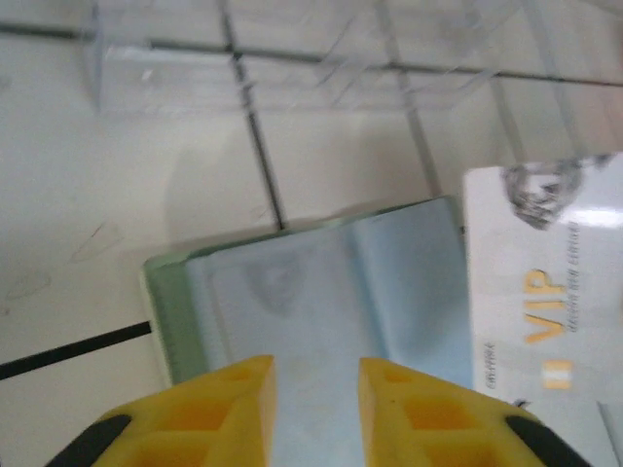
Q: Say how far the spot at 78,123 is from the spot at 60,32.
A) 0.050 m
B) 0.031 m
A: B
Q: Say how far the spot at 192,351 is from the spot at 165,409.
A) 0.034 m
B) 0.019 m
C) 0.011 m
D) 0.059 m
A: D
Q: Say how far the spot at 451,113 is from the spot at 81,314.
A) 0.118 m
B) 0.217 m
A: B
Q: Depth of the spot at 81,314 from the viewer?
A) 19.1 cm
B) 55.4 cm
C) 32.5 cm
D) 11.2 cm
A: D
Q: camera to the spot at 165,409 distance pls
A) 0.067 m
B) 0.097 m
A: A
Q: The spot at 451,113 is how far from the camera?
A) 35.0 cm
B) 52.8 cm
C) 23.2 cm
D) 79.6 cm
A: C
